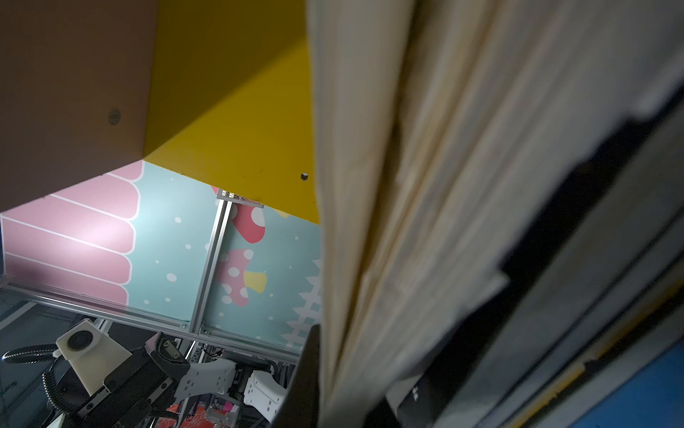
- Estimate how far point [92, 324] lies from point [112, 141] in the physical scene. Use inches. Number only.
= 11.5
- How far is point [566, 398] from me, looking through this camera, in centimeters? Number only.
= 9.0
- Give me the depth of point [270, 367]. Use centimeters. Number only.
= 68.4
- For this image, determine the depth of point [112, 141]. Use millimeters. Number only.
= 154
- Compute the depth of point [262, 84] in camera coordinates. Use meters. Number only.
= 0.175
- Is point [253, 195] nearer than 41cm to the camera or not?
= yes
